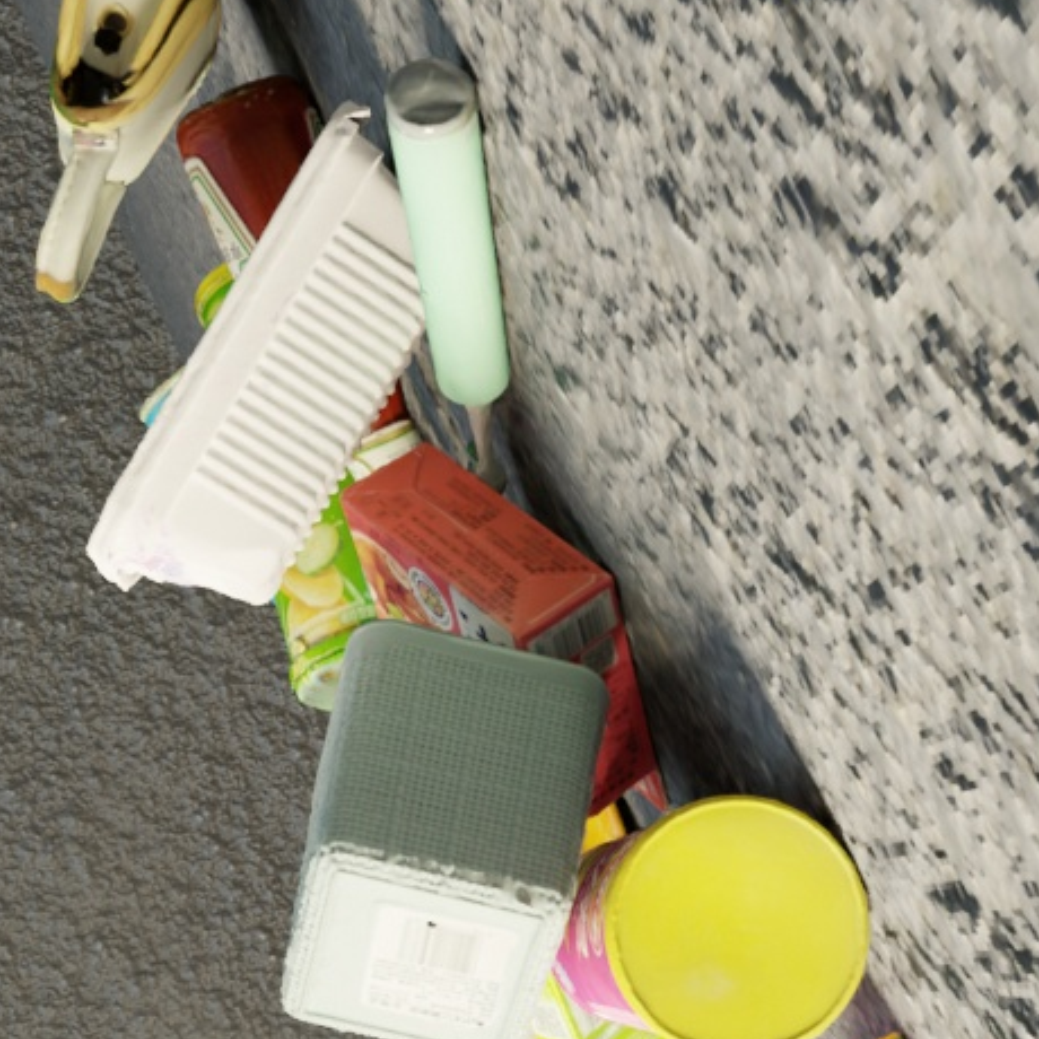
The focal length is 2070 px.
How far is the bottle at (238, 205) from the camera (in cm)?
87.4
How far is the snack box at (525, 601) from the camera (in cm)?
76.7
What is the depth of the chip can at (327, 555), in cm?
96.6
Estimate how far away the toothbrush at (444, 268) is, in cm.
67.5
